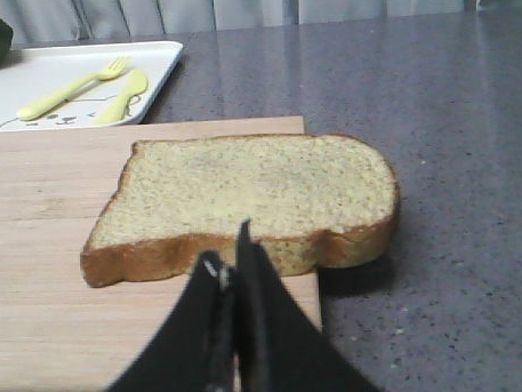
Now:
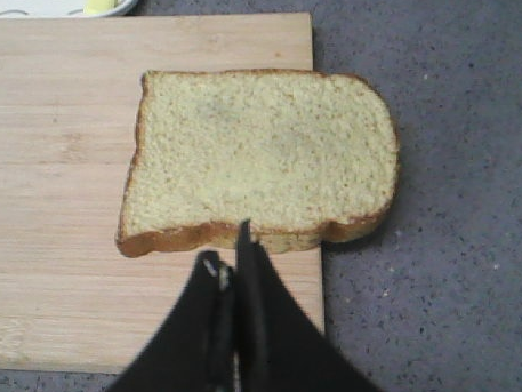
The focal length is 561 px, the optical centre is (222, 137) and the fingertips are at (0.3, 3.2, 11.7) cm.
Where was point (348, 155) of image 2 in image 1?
[341, 184]
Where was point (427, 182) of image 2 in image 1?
[437, 236]
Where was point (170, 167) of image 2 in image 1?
[151, 199]
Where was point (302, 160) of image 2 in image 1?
[292, 188]
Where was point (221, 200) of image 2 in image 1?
[202, 218]
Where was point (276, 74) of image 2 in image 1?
[267, 137]
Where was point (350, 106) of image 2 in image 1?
[342, 154]
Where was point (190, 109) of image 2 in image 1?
[177, 161]
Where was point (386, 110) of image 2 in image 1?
[380, 156]
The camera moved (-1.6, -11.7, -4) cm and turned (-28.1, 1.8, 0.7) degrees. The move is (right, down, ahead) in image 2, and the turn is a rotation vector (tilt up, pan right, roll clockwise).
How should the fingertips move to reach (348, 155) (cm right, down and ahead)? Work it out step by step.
In image 1: (341, 184)
Lens distortion: small
Without the rotation = (341, 184) rotated by (28.1, -1.8, -0.7) degrees = (330, -106)
Parallax in y = -106 - 155 = -261 px
Pixels from centre = -106 - 137 = -243 px
Depth = (focal length · move down - pixels from centre · move ahead) / parallax = (561 · (-11.7) - (-243) · (-4)) / (-261) = (-6563.7 - 972) / (-261) = -7535.7 / (-261) = 28.9 cm
Right of the camera = (x - centre x) · depth / focal length = (348 - 222) · 28.9 / 561 = 6.5 cm
Down from the camera = (y - centre y) · depth / focal length = (155 - 137) · 28.9 / 561 = 0.9 cm
From the fingertips = (right, down, depth) - fingertips = (6.5, 0.9, 28.9) - (0.3, 3.2, 11.7) = (6.2, -2.3, 17.2) cm
Is that point where the fingertips would close? no
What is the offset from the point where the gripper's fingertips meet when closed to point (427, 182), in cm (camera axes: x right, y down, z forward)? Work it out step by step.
In image 1: (437, 236)
Lens distortion: small
Without the rotation = (437, 236) rotated by (28.1, -1.8, -0.7) degrees = (424, -48)
Parallax in y = -48 - 182 = -230 px
Pixels from centre = -48 - 137 = -185 px
Depth = (focal length · move down - pixels from centre · move ahead) / parallax = (561 · (-11.7) - (-185) · (-4)) / (-230) = (-6563.7 - 740) / (-230) = -7303.7 / (-230) = 31.8 cm
Right of the camera = (x - centre x) · depth / focal length = (427 - 222) · 31.8 / 561 = 11.6 cm
Down from the camera = (y - centre y) · depth / focal length = (182 - 137) · 31.8 / 561 = 2.6 cm
From the fingertips = (right, down, depth) - fingertips = (11.6, 2.6, 31.8) - (0.3, 3.2, 11.7) = (11.3, -0.6, 20.1) cm
Is that point where the fingertips would close? no
